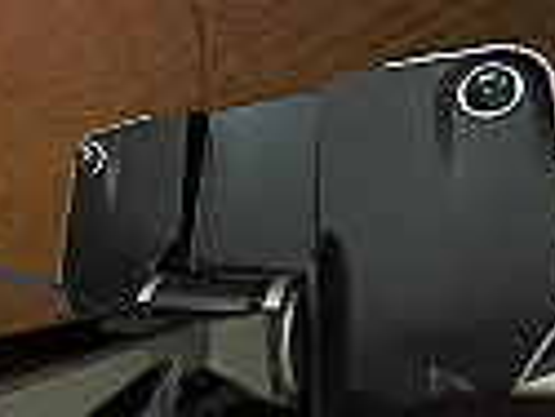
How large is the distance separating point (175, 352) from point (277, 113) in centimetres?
36.2

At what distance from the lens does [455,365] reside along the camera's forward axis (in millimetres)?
401

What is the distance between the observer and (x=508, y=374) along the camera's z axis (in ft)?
1.256

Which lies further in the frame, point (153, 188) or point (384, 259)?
point (153, 188)

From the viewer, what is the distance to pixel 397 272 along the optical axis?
42.5 centimetres

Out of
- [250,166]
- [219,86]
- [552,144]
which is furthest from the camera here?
[219,86]

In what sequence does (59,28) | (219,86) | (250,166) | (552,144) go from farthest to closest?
1. (59,28)
2. (219,86)
3. (250,166)
4. (552,144)

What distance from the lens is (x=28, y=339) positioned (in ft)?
0.764

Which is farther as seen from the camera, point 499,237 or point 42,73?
point 42,73

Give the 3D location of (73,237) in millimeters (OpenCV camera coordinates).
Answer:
(-321, 46, 606)

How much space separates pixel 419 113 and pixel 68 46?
92.2 centimetres

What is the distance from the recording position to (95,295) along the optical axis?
1.859 ft

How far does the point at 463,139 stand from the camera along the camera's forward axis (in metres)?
0.421

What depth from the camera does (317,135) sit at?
0.501 meters

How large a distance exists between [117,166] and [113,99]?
1.350 feet

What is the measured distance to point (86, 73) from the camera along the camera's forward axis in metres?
0.965

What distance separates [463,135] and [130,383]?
399 millimetres

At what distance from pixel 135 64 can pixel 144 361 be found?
842 millimetres

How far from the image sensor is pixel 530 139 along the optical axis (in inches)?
15.70

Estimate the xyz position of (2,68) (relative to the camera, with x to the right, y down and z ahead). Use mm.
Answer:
(-757, -387, 1044)

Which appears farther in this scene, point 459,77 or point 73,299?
point 73,299

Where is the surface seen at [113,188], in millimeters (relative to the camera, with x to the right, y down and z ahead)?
(-248, -30, 587)

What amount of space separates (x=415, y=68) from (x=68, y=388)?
436 millimetres
